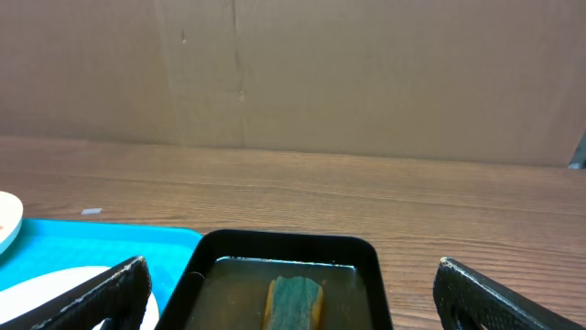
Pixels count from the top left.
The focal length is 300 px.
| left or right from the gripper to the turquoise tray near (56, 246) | left |
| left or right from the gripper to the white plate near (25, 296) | left |
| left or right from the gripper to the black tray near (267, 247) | left |
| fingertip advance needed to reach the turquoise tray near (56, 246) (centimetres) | 21.1 |
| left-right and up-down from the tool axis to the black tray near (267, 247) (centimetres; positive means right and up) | -2.7, -15.2 |
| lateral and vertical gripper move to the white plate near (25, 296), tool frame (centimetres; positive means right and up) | -25.5, -16.2 |
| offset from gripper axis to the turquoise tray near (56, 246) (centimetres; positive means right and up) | -28.7, -16.9 |
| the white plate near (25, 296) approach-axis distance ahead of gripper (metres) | 0.131 |
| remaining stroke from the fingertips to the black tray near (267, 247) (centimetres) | 19.2 |
